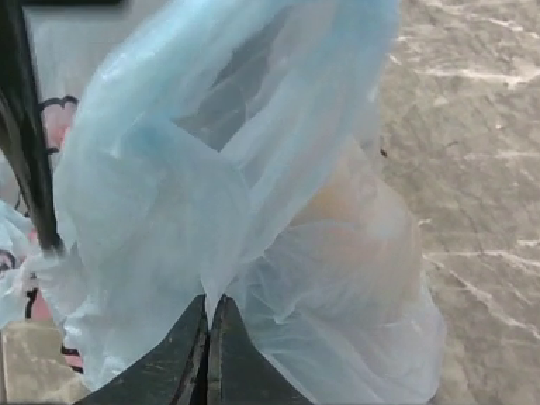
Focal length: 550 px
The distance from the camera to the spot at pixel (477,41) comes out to 18 inches.
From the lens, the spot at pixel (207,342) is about 4 inches away.
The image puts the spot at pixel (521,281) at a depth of 15 inches.
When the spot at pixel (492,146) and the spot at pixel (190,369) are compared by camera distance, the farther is the spot at pixel (492,146).
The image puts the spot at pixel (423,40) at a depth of 19 inches.
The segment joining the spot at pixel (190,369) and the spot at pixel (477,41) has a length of 17 inches.
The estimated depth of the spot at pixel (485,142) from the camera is 17 inches.
